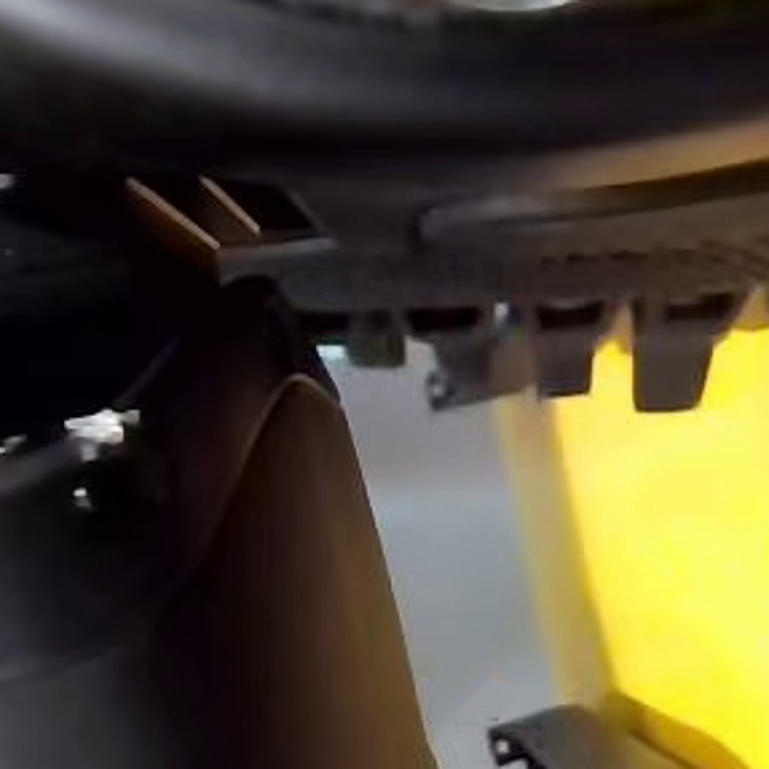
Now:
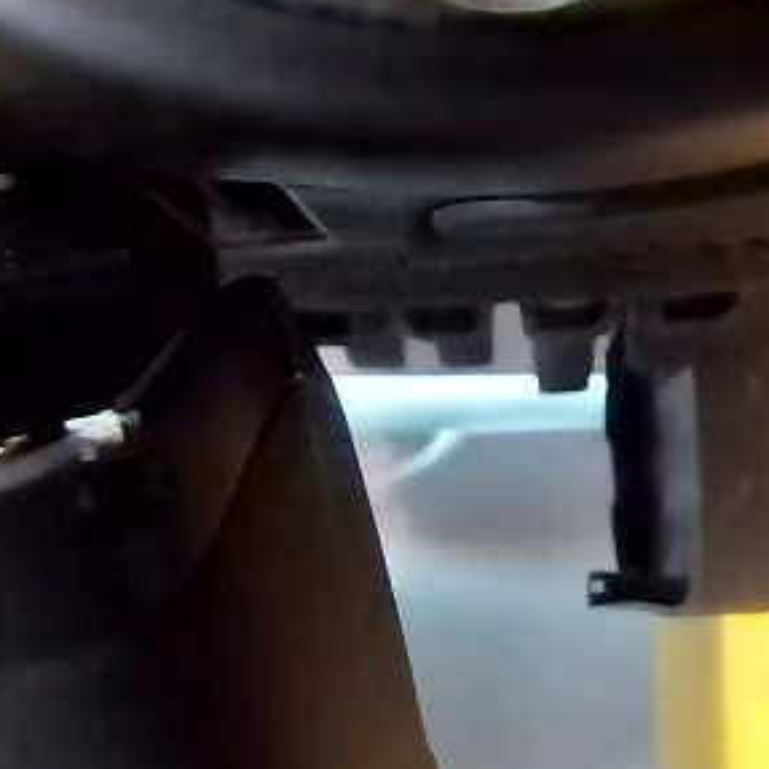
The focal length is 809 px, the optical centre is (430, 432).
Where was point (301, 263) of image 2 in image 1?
on the gripper
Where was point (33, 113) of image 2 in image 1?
on the gripper
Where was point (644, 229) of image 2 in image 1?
on the gripper
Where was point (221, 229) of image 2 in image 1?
on the gripper
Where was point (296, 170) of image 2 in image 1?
on the gripper
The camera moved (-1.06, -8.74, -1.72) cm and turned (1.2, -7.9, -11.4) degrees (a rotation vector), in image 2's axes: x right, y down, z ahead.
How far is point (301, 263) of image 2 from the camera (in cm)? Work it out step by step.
Same point in image 1: it moves with the camera, so can't triangulate
Depth ≈ 8.0 cm
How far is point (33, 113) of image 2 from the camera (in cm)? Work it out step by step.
Same point in image 1: it moves with the camera, so can't triangulate
Depth ≈ 5.7 cm
